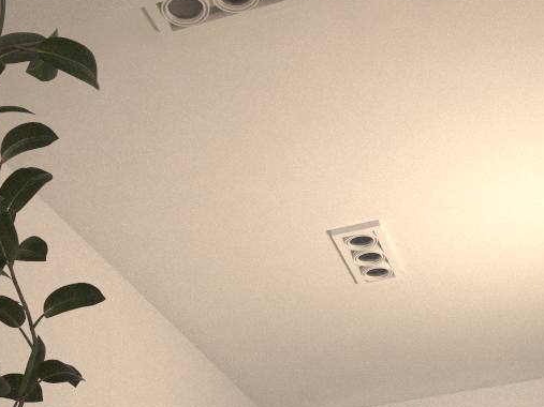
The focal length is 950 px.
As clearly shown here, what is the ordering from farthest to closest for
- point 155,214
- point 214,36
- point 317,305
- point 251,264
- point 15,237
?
point 317,305 > point 251,264 > point 155,214 > point 214,36 > point 15,237

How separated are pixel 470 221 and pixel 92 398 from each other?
2.10m

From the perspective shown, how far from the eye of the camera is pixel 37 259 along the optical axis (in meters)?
3.08

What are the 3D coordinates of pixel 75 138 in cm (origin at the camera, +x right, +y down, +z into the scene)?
(-84, -28, 409)

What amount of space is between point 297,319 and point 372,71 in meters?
2.34

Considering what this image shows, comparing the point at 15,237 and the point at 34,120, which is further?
the point at 34,120

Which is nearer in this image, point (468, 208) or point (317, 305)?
point (468, 208)

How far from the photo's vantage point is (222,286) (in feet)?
17.6

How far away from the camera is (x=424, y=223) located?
16.0ft

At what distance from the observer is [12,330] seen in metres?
3.96

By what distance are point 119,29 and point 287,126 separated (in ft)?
2.97

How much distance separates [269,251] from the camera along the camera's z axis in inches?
198

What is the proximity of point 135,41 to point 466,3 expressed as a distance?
124 cm

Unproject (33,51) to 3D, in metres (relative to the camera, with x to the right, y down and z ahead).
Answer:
(-0.58, -0.37, 2.34)

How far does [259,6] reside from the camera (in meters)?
3.44

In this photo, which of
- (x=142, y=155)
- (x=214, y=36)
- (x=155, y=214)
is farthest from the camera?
(x=155, y=214)

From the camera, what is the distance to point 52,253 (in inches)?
175

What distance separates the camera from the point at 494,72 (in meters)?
3.88

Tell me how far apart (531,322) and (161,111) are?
318 cm

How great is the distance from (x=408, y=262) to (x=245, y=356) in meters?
1.51

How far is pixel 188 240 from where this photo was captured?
16.0 ft

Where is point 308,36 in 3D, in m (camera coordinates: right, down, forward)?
(0.14, -0.63, 3.64)

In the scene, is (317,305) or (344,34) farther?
(317,305)
